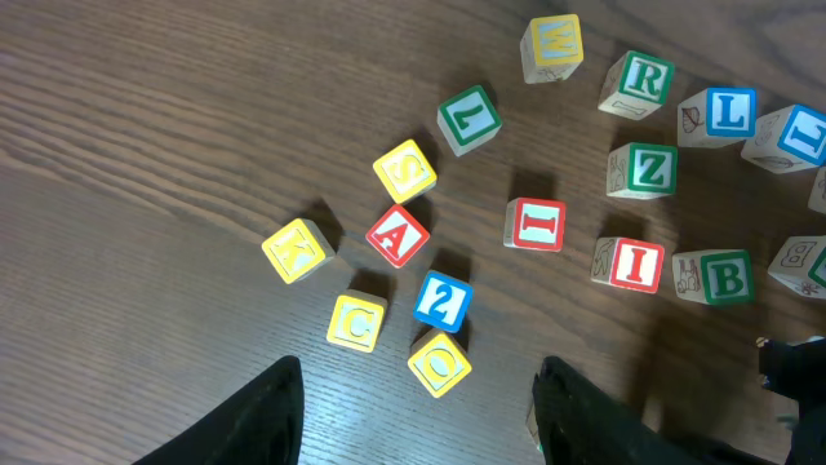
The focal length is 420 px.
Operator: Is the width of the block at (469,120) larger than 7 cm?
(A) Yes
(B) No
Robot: B
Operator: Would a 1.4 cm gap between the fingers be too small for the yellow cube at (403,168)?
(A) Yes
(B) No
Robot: A
